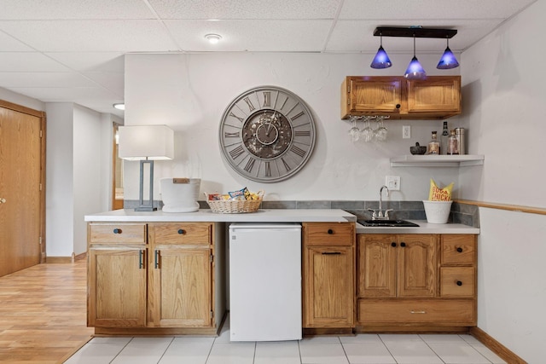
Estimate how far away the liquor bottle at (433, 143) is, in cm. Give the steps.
Endpoints: (433, 130), (433, 154)
Physical span ≈ 19.6 cm
Span in pixels = 154 − 130 = 24 px
Focal length ≈ 340 px
Distance = focal length × physical span ÷ span in pixels = 340 × 19.6 ÷ 24 = 277.7 cm
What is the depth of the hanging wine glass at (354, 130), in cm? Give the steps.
Endpoints: (351, 117), (356, 141)
Physical span ≈ 20.8 cm
Span in pixels = √((356 − 351)² + (141 − 117)²) = 25 px
Distance = focal length × physical span ÷ span in pixels = 340 × 20.8 ÷ 25 = 282.9 cm
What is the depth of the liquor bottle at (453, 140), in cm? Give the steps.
Endpoints: (453, 129), (453, 154)
Physical span ≈ 20.7 cm
Span in pixels = 154 − 129 = 25 px
Distance = focal length × physical span ÷ span in pixels = 340 × 20.7 ÷ 25 = 281.5 cm
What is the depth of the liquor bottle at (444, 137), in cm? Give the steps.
Endpoints: (446, 120), (442, 154)
Physical span ≈ 29.9 cm
Span in pixels = √((446 − 442)² + (154 − 120)²) = 34 px
Distance = focal length × physical span ÷ span in pixels = 340 × 29.9 ÷ 34 = 299.0 cm
